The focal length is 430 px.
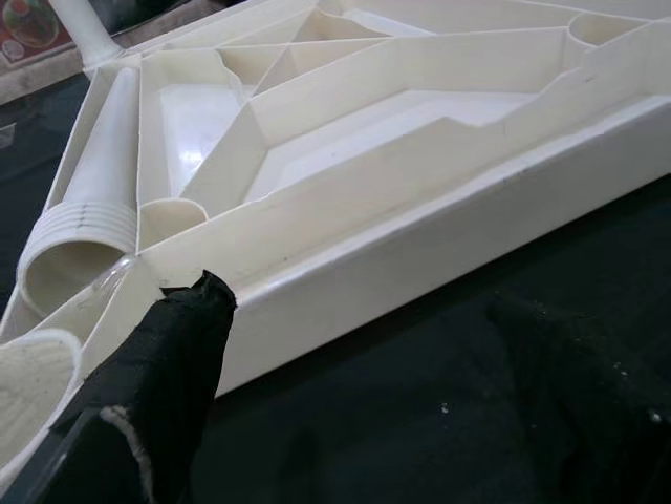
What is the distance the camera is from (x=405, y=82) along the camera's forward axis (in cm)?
24.2

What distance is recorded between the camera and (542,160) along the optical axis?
13.6cm

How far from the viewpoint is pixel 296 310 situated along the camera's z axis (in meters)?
0.135

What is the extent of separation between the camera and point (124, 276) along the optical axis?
0.126 m

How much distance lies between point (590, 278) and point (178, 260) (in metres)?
0.132

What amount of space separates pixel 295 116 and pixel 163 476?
0.204 m

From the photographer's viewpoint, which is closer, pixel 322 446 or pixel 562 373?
pixel 562 373

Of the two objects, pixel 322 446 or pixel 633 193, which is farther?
pixel 633 193

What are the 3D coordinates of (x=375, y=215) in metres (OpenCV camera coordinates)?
(0.012, -0.012, 0.141)

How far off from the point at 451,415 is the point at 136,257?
0.104 m

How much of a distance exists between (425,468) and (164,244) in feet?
0.326

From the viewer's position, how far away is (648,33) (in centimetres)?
14.5

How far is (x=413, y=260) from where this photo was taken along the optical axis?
5.53 inches

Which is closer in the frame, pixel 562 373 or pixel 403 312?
pixel 562 373

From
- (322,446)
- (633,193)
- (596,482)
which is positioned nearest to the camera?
(596,482)

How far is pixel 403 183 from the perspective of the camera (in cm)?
13.9

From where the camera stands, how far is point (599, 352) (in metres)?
0.067

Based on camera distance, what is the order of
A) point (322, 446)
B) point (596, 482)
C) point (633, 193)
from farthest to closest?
1. point (633, 193)
2. point (322, 446)
3. point (596, 482)

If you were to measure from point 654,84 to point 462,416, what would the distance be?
0.130 meters

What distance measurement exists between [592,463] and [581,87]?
12.4cm

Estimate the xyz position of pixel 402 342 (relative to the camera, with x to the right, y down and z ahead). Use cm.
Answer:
(2.1, 3.0, 14.1)

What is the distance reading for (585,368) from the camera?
0.067m

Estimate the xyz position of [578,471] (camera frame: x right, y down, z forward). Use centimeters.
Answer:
(3.9, 3.6, 7.0)
